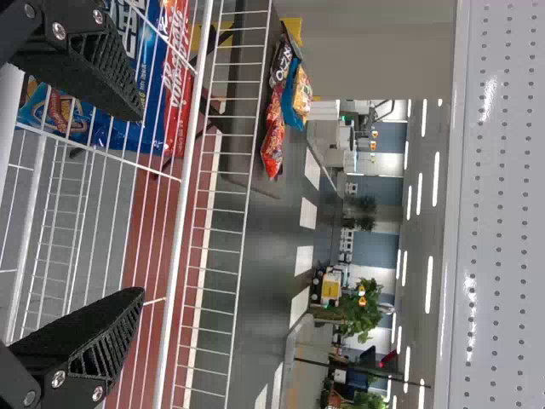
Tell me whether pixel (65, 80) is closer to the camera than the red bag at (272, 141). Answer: Yes.
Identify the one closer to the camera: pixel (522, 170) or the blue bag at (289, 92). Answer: Pixel (522, 170).
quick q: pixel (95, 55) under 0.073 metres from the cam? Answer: No.
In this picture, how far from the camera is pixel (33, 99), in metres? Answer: ~0.390 metres.
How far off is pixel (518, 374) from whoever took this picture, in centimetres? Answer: ~34.7 centimetres.
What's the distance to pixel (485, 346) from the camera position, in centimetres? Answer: ~35.3 centimetres.
